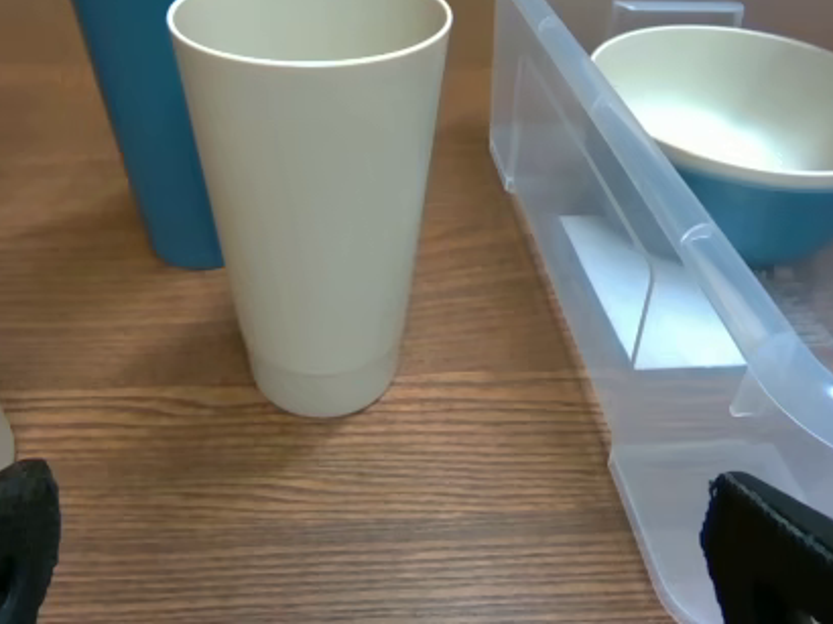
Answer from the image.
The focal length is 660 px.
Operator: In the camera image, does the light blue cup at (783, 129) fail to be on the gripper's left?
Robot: yes
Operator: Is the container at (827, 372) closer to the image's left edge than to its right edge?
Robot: no
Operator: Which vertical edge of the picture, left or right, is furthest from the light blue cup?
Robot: left
